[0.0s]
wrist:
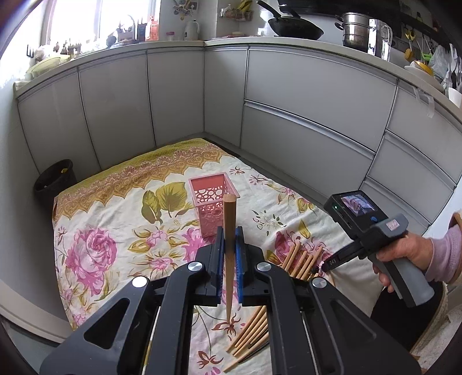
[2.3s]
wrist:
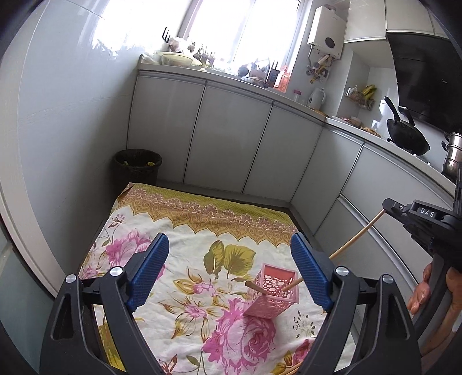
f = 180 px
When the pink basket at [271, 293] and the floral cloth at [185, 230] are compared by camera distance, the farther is the floral cloth.
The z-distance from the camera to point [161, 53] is 83.7 cm.
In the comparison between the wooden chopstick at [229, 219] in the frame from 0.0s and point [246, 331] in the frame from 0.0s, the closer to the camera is the wooden chopstick at [229, 219] in the frame from 0.0s.
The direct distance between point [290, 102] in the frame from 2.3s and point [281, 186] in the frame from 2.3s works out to 58.0 cm.
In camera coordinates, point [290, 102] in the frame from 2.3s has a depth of 93.0 cm.
